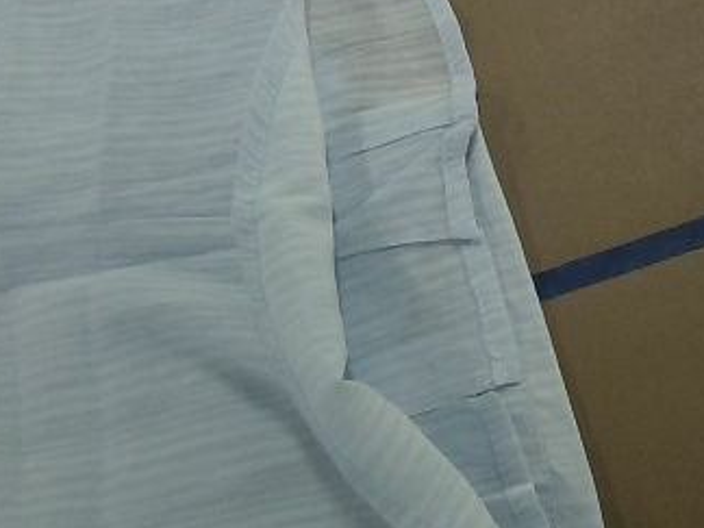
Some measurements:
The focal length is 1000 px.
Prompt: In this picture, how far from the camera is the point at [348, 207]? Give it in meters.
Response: 0.355 m.

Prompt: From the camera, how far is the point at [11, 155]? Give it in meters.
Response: 0.408 m.

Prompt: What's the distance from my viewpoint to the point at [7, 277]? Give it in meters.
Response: 0.387 m.

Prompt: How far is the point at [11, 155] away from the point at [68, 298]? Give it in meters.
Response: 0.072 m.

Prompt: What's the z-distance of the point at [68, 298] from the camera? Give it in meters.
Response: 0.374 m.

